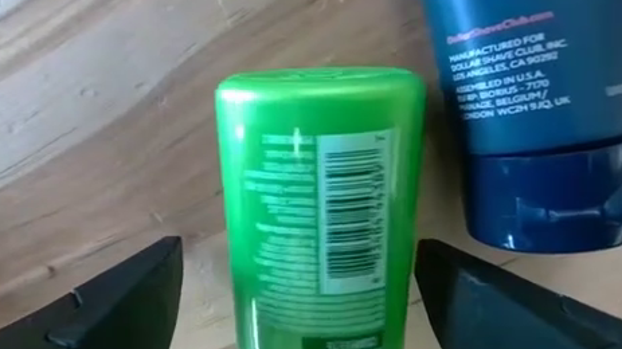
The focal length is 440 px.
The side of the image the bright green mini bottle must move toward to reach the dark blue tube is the right.
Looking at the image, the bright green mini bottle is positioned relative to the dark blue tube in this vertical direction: down.
